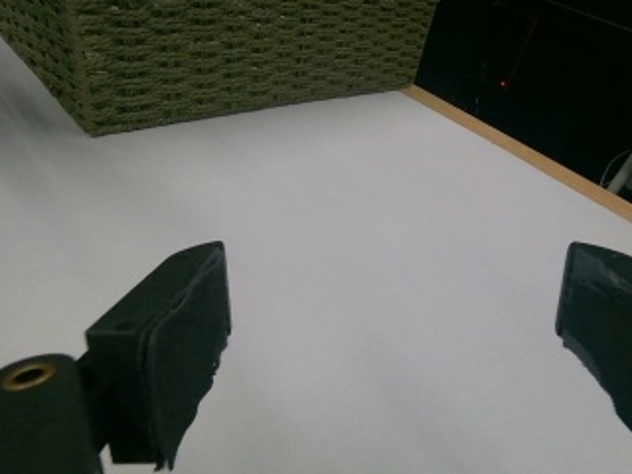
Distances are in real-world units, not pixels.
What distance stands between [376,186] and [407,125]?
14.0 centimetres

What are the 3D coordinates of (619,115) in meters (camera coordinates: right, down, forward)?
(1.081, -0.434, 1.427)

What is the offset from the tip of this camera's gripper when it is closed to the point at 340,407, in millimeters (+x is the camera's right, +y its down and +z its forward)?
(-8, 69, 80)

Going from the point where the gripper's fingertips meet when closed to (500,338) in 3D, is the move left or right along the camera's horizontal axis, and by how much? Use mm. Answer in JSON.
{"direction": "right", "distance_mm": 86}

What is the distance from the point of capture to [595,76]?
1.476 metres

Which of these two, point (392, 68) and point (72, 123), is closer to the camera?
point (72, 123)

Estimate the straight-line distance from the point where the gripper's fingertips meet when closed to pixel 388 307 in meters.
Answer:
0.136

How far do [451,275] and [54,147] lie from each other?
0.279 metres

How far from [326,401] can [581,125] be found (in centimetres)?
175.7

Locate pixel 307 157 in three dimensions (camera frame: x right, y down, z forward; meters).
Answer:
(-0.006, -0.066, 0.356)

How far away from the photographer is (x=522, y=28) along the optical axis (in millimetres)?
1702

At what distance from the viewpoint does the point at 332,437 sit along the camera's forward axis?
0.180m

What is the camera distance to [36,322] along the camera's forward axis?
7.96 inches

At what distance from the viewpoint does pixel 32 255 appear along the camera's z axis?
0.759 ft

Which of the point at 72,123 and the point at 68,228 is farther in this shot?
the point at 72,123

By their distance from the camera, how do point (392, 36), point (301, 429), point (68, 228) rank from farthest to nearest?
point (392, 36)
point (68, 228)
point (301, 429)

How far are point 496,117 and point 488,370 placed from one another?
1.934 m

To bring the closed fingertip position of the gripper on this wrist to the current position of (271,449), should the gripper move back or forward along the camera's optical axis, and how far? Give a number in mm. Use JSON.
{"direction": "forward", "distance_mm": 62}

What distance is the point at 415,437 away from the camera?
7.24 inches

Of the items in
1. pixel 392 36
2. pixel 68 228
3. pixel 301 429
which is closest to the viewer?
pixel 301 429

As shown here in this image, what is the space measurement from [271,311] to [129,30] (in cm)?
21.3

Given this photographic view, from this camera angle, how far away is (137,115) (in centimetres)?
33.3

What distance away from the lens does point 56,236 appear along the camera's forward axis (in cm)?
24.4

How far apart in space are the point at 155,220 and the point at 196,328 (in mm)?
202

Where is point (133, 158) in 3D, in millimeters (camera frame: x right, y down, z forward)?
(-126, -54, 311)

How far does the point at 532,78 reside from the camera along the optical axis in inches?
67.63

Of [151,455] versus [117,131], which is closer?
[151,455]
